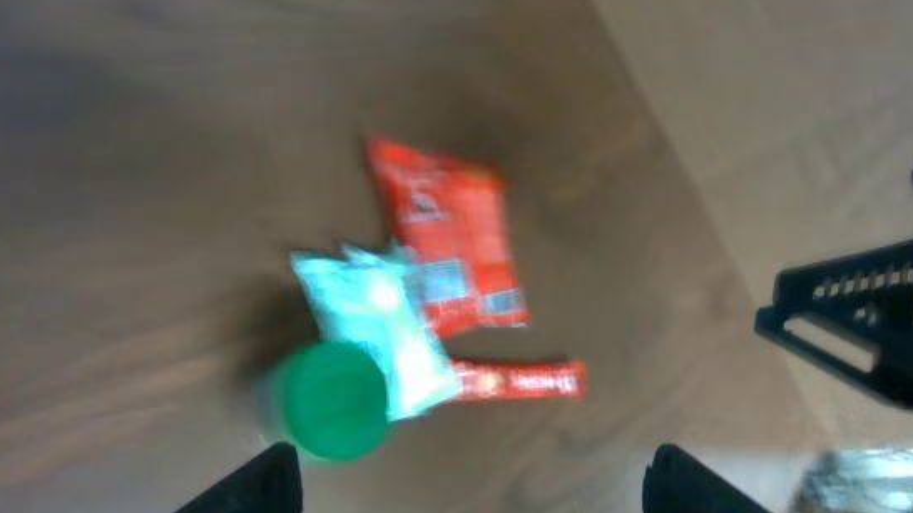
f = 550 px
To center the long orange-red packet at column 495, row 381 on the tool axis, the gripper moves 0.022 m right and 0.198 m down.
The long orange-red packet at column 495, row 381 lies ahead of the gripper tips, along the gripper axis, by 0.294 m.
